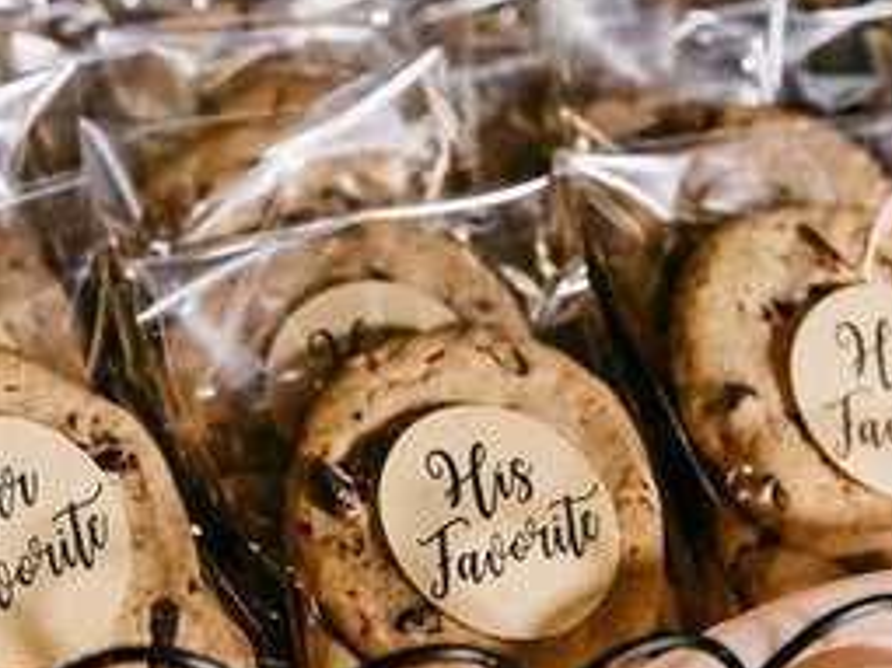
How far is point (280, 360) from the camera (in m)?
0.685
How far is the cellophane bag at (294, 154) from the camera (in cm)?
75.1
